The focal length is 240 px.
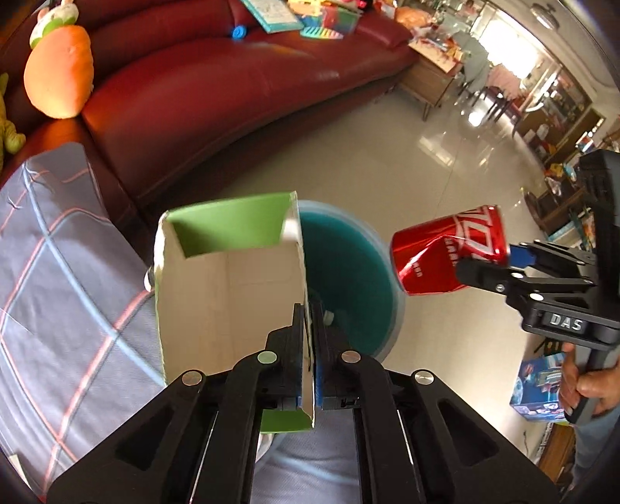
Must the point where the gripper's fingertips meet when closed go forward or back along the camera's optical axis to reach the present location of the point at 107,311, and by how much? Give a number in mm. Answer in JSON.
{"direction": "forward", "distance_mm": 19}

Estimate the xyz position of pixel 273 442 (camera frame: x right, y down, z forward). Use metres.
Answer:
(-0.023, 0.147, 0.140)

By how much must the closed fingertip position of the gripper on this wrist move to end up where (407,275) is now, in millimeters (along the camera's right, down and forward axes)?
(82, -16, 42)

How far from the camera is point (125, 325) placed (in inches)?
5.93

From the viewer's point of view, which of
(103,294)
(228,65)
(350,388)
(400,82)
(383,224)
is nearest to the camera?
(350,388)

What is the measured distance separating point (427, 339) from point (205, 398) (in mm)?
855

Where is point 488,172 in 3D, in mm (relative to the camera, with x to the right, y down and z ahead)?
(1454, -625, 1372)

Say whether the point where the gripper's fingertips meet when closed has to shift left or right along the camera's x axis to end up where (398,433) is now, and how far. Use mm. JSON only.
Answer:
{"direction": "right", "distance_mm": 23}

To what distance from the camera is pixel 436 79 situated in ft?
3.578

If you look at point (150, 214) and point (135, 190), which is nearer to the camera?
point (135, 190)

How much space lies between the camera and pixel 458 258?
0.475 ft

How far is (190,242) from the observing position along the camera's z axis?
149 mm

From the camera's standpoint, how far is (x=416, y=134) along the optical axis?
1.271 meters

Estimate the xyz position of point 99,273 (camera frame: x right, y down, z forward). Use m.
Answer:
(-0.189, 0.020, 0.159)

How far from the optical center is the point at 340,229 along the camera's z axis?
33.0 centimetres

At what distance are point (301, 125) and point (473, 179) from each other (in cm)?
124.8

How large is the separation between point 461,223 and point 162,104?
549mm

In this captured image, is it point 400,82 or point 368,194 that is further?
point 400,82

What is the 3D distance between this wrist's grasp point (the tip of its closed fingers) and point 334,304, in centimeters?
34.9

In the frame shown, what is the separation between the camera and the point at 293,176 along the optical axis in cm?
88.6

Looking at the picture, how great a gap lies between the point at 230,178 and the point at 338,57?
2.027 feet

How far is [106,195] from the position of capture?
11.64 inches

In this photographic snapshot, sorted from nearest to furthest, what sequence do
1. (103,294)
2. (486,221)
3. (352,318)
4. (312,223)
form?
1. (486,221)
2. (103,294)
3. (312,223)
4. (352,318)

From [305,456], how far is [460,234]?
0.207 meters

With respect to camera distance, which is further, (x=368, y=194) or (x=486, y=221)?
(x=368, y=194)

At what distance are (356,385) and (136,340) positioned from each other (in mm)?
175

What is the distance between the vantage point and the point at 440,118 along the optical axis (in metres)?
1.546
